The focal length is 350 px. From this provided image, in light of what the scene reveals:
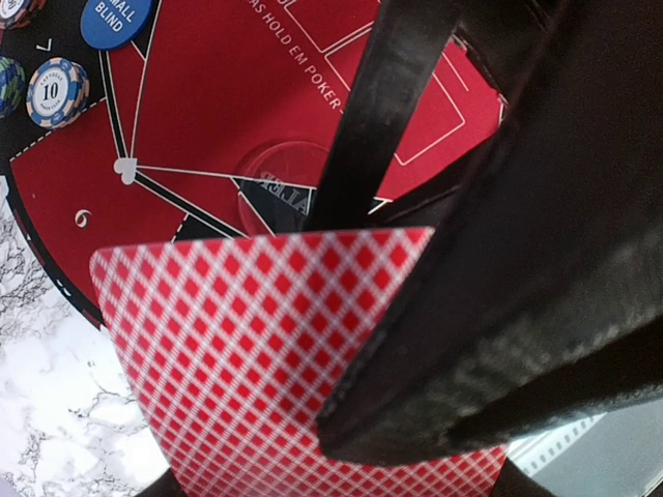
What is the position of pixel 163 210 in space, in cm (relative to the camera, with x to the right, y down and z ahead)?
(-9.6, -2.5, 17.6)

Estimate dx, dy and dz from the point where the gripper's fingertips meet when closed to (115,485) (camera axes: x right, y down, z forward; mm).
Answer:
(-207, 160, 138)

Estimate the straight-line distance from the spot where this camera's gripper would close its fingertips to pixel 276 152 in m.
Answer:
0.14

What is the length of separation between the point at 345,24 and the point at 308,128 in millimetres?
63

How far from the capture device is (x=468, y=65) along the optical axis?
0.17m

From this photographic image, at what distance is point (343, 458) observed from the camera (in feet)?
0.14

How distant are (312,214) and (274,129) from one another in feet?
0.38

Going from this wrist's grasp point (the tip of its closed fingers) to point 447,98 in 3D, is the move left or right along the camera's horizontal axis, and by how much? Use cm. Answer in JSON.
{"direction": "right", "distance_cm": 5.9}

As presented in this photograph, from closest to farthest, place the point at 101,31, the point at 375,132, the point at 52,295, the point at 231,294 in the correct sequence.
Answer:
the point at 231,294
the point at 375,132
the point at 101,31
the point at 52,295

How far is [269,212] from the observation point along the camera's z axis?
177mm

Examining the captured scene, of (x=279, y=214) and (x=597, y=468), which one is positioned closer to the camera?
(x=279, y=214)

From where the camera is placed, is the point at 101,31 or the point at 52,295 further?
the point at 52,295

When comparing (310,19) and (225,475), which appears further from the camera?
(310,19)

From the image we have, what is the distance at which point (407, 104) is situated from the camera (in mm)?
61

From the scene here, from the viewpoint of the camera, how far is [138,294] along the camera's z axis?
43 millimetres

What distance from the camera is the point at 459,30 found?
0.06m

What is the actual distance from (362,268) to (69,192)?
210mm

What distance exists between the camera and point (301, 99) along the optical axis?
16.8cm

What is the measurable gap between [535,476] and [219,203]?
38.4 cm

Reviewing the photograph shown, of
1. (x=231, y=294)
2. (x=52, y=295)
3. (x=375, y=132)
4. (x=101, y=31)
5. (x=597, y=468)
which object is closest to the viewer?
(x=231, y=294)

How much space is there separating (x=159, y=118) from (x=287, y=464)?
0.588 ft

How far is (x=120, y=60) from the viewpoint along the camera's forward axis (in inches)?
5.93

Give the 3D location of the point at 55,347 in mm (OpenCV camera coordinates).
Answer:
(-206, 67, 192)

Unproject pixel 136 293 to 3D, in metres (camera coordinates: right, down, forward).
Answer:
(-0.028, 0.005, 0.043)

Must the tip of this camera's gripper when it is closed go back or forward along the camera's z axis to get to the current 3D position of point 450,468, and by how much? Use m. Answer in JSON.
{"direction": "back", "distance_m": 0.041}

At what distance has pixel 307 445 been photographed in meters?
0.05

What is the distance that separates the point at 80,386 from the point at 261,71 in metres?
0.25
